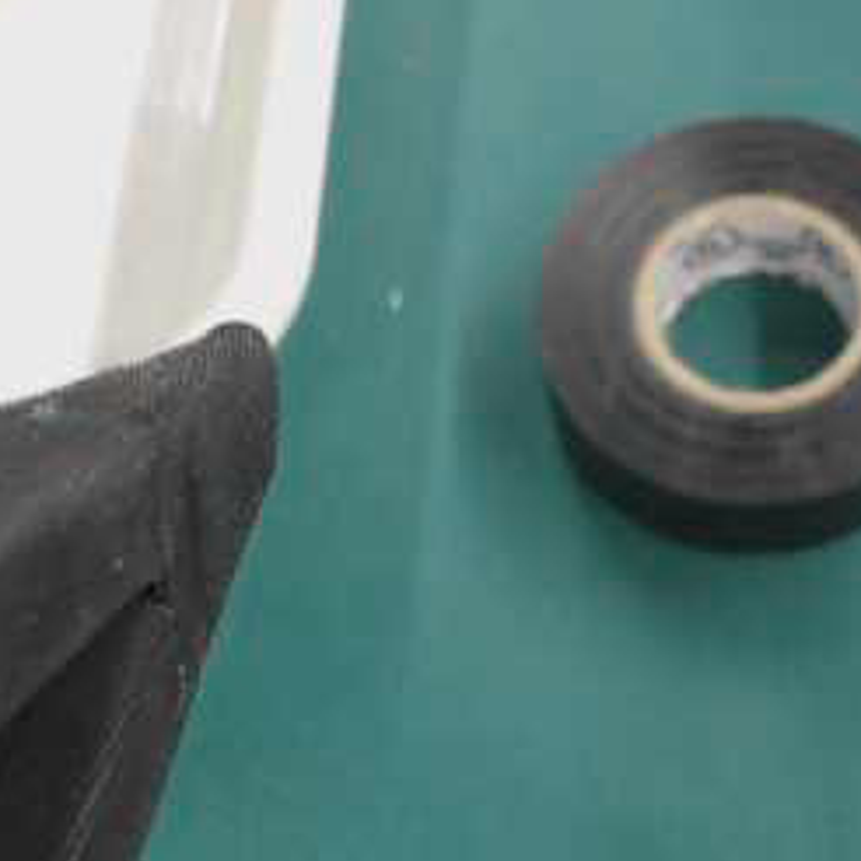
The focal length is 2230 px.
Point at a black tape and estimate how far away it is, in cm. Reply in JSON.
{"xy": [712, 474], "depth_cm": 32.1}
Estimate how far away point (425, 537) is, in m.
0.34
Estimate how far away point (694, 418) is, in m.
0.33
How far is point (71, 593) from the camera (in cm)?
12.2
